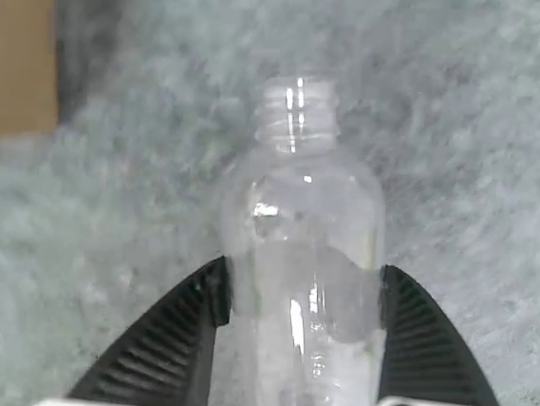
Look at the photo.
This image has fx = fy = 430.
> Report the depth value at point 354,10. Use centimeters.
Its depth is about 14.6 centimetres.
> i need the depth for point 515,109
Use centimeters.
That's 15.9 centimetres.
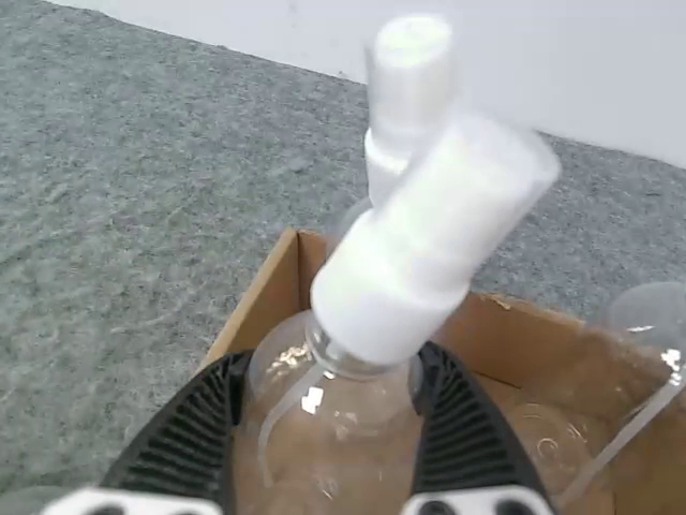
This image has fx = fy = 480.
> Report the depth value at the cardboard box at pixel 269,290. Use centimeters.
Its depth is about 17.5 centimetres.
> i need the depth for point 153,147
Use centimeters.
That's 29.8 centimetres.
